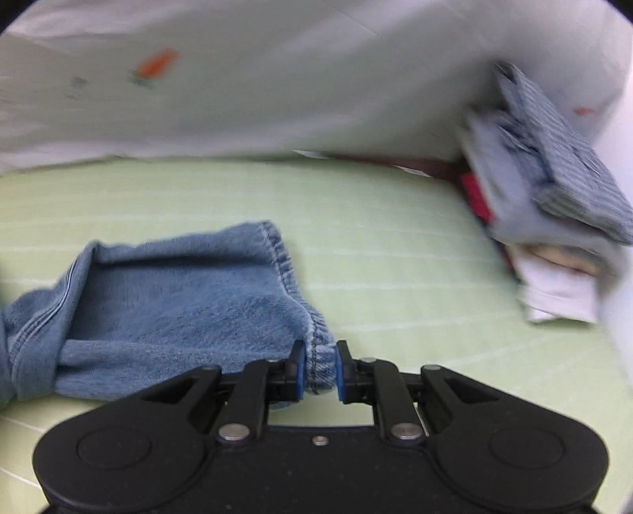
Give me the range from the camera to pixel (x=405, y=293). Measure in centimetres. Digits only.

29

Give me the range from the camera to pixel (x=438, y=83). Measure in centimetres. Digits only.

32

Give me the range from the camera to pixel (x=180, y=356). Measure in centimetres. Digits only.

16

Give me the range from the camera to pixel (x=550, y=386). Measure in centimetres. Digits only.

24

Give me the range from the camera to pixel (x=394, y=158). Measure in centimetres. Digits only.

47

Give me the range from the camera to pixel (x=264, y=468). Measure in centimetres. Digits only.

4

